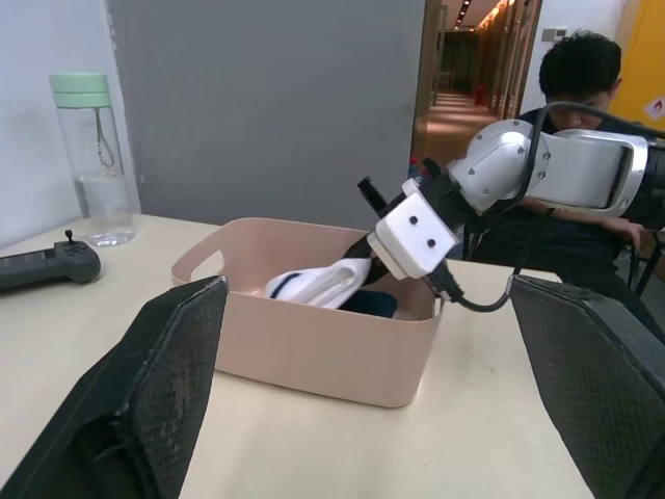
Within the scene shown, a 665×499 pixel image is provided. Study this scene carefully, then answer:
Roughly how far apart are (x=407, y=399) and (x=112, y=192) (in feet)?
1.855

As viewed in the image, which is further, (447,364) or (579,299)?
(447,364)

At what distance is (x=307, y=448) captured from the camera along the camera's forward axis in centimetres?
31.5

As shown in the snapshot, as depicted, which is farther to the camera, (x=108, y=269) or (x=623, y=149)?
(x=108, y=269)

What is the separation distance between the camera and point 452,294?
298mm

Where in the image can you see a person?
(581, 95)

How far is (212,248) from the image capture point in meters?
0.451

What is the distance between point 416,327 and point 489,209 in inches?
4.28

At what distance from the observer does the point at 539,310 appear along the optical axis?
0.294ft

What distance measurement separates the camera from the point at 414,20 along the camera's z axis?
0.648 metres

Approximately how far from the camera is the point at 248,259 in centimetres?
50.2

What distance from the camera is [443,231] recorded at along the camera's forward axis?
296 millimetres

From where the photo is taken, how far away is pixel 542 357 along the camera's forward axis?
0.295 ft

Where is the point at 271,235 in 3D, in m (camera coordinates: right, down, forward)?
(-0.074, -0.015, 0.491)

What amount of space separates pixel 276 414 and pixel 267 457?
0.138 feet

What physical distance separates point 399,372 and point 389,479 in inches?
2.97

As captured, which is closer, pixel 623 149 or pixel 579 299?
pixel 579 299

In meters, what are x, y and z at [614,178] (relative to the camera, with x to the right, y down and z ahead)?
(0.207, -0.052, 0.304)
